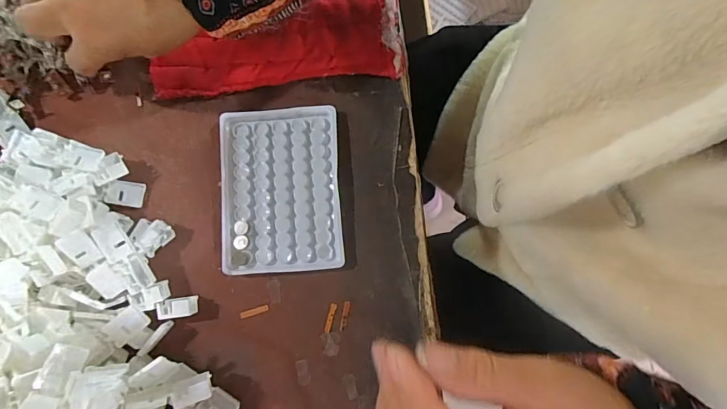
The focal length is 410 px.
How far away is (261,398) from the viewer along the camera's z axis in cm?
30.5

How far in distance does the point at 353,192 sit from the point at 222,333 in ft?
0.489

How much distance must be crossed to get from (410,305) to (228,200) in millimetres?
165

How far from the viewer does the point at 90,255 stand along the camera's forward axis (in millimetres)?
296

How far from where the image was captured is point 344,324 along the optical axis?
12.23 inches

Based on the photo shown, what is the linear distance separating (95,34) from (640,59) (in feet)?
1.015

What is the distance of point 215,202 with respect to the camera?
328 millimetres

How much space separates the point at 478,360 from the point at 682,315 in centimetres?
10.6

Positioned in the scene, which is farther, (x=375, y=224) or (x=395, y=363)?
(x=375, y=224)

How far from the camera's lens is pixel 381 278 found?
0.314 meters

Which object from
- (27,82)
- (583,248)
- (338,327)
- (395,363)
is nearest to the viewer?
(395,363)

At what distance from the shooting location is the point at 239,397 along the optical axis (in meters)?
0.303

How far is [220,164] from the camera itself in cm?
33.2

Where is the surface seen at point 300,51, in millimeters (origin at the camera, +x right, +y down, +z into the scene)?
(-53, -128, 340)

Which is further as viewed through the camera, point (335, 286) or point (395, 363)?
point (335, 286)

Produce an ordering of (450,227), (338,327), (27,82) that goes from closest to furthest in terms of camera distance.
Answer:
(338,327) < (27,82) < (450,227)

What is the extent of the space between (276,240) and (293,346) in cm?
8.3

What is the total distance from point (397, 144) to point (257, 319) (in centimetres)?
17.7

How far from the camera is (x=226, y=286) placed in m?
0.317

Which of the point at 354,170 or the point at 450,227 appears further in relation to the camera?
the point at 450,227

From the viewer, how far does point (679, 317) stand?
19.2 cm

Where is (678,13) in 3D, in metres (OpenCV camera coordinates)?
(0.122, -0.074, 0.157)

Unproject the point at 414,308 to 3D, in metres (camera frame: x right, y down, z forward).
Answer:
(0.039, 0.079, 0.309)
